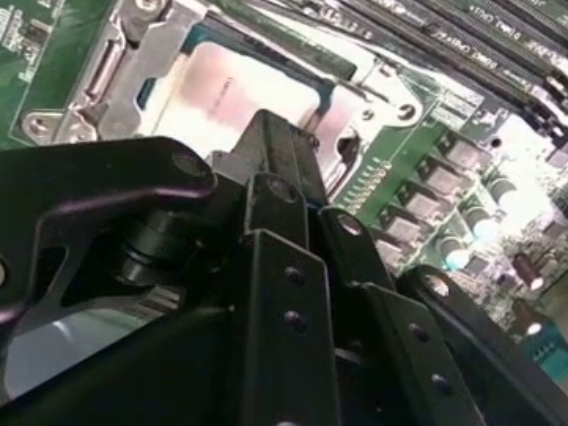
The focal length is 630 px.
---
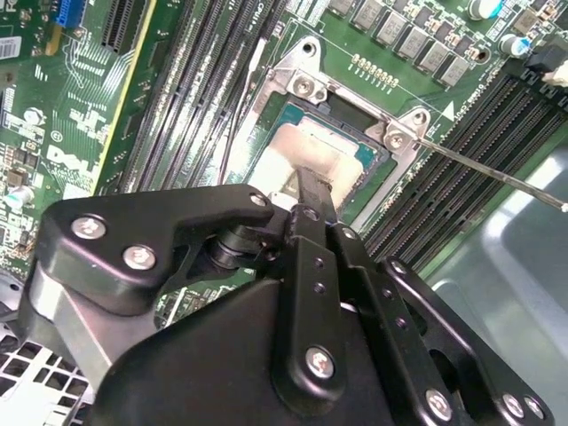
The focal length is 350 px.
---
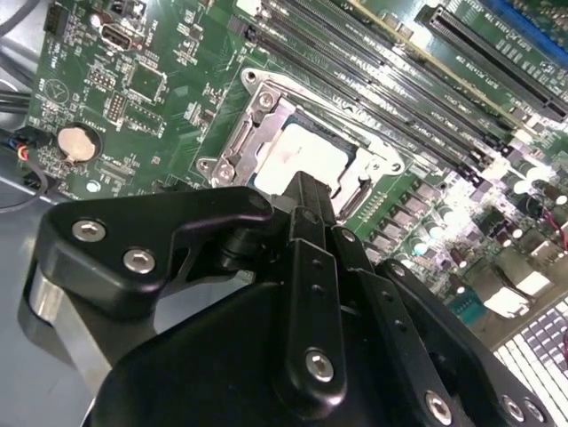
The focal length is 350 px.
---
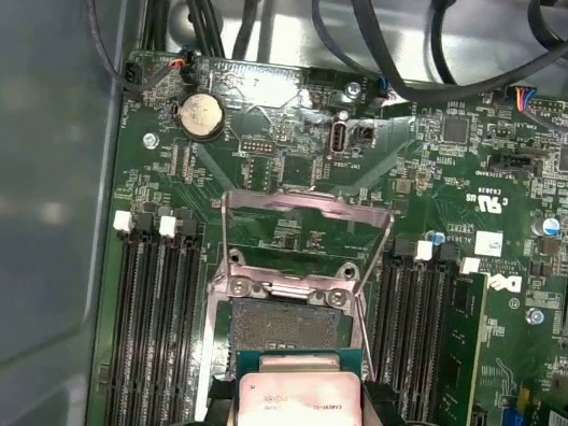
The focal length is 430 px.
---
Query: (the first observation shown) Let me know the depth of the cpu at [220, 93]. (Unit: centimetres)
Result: 17.3 cm
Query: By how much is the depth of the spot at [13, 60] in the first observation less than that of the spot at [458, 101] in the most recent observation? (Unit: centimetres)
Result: 4.3 cm
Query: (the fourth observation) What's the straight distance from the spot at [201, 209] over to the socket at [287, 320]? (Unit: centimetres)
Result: 6.7 cm
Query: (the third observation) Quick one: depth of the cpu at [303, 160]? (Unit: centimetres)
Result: 19.4 cm
